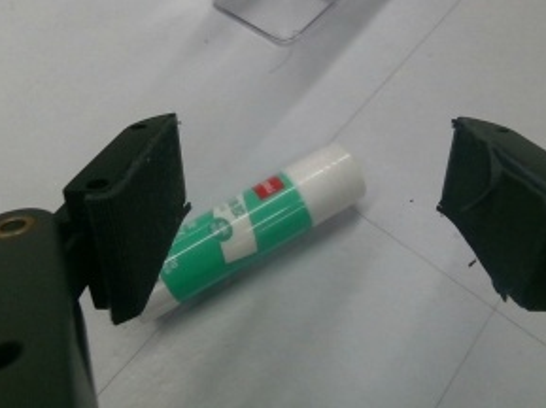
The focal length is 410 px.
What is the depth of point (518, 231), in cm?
8.4
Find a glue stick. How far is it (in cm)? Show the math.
Pixel: (310, 191)
Edges: (228, 201), (259, 255)
Size in the image = sqrt((259 - 228)^2 + (255 - 201)^2) = 62 px
Real size: about 2.3 cm
Depth = focal length * real size / size in the image = 410 * 2.3 / 62 = 15.2 cm
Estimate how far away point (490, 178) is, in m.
0.092
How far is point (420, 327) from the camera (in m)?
0.149
